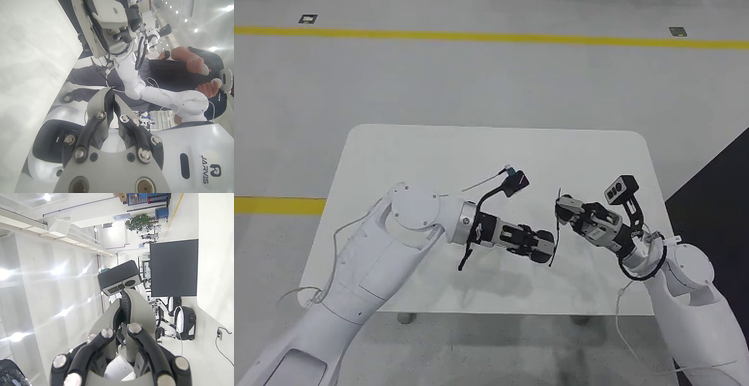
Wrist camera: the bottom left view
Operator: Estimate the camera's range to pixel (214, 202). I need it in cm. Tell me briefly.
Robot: I'd estimate 45 centimeters.
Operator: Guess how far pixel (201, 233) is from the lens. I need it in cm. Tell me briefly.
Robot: The camera is 58 centimeters from pixel (201, 233).
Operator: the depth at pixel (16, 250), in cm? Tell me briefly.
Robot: It's 292 centimeters away.
